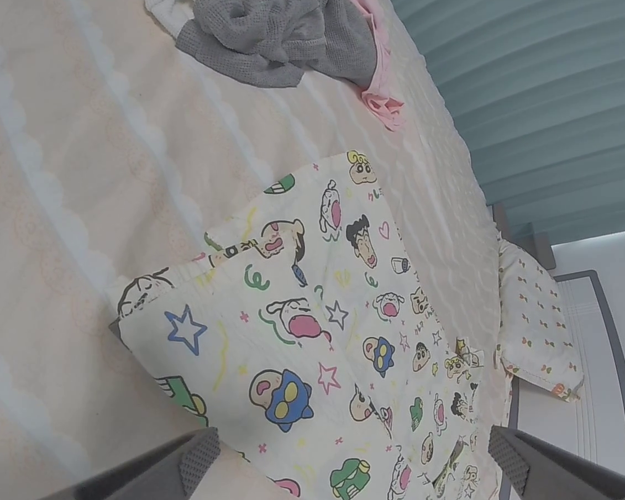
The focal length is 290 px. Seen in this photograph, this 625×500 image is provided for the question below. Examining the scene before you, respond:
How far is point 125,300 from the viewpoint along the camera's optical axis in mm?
133

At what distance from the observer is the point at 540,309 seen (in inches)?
34.55

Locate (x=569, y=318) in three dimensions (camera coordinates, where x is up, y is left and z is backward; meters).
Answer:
(-0.263, -1.109, -0.917)

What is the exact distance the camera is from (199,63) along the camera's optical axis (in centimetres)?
23.6

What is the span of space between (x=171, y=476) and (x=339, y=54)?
1.487 ft

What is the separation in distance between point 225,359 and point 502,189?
1.726 metres

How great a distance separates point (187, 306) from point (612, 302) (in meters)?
1.556

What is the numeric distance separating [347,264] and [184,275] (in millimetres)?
176

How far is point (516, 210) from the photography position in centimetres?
143.9

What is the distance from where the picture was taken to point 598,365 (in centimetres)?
68.5

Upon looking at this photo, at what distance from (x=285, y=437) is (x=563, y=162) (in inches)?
68.08

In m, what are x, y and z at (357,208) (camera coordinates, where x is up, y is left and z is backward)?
(0.049, -0.052, -0.331)

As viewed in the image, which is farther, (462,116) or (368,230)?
(462,116)

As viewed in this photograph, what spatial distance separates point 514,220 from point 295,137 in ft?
5.591

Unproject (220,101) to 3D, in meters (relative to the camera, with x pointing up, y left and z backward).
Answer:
(0.131, 0.082, -0.241)

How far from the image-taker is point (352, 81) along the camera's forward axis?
0.434 meters

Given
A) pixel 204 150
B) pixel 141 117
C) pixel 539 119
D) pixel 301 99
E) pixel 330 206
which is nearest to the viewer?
pixel 141 117

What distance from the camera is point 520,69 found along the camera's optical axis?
101.0 cm

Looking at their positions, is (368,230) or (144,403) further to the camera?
(368,230)

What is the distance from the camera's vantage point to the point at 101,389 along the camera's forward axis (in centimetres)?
12.6

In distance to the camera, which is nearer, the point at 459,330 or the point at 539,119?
the point at 459,330

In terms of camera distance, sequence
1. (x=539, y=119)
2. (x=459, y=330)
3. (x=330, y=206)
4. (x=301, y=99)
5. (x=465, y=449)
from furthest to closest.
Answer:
(x=539, y=119) > (x=459, y=330) > (x=465, y=449) > (x=301, y=99) > (x=330, y=206)

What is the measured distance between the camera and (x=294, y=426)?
0.617 ft
